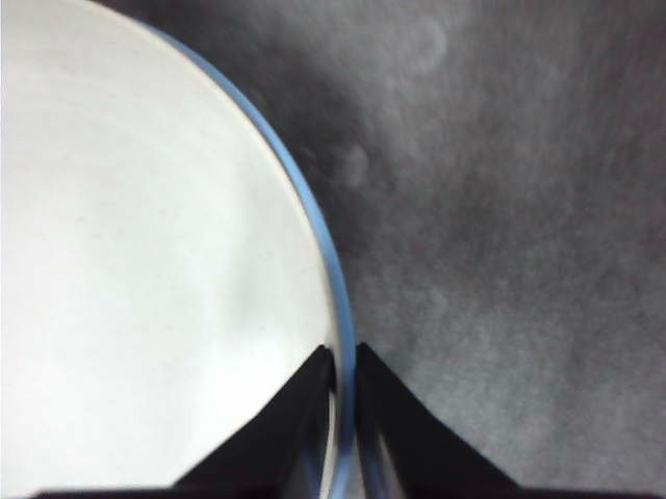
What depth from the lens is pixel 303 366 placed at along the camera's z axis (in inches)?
4.29

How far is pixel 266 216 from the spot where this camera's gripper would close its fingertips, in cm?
4.4

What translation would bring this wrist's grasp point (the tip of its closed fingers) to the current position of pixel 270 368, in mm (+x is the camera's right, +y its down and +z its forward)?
(-21, 5, 10)

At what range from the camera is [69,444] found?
14.7 centimetres

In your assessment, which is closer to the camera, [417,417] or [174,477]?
[417,417]

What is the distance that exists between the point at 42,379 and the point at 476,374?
136mm

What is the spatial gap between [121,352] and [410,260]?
93mm

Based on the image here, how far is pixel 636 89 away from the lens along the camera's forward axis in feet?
0.448

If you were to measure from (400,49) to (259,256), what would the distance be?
7.7cm

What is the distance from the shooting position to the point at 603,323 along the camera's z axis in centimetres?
14.2

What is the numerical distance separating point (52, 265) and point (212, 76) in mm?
80

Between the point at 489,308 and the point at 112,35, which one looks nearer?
the point at 112,35

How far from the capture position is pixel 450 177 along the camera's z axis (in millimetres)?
145

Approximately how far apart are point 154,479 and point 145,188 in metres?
0.089

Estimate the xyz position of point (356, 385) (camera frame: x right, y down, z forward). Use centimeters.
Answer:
(0.3, 3.2, 10.9)

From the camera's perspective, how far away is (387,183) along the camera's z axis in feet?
0.484

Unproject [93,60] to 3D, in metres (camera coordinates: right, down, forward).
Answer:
(-0.067, -0.050, 0.127)

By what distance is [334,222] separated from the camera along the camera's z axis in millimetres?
150

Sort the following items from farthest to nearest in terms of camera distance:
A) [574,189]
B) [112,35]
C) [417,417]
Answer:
[574,189], [112,35], [417,417]

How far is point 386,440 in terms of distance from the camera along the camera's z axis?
7.9 centimetres

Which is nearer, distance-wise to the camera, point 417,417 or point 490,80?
point 417,417

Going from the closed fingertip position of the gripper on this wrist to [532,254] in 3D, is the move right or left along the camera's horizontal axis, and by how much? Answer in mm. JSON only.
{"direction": "right", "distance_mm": 57}

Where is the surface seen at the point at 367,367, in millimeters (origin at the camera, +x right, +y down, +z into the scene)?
(6, 27, 106)

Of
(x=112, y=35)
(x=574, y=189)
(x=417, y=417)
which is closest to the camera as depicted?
(x=417, y=417)

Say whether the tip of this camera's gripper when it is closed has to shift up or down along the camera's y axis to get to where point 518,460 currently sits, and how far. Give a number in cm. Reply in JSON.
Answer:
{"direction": "down", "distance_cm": 3.7}

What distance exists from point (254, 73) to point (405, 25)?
0.161 feet

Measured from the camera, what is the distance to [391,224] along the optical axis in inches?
5.83
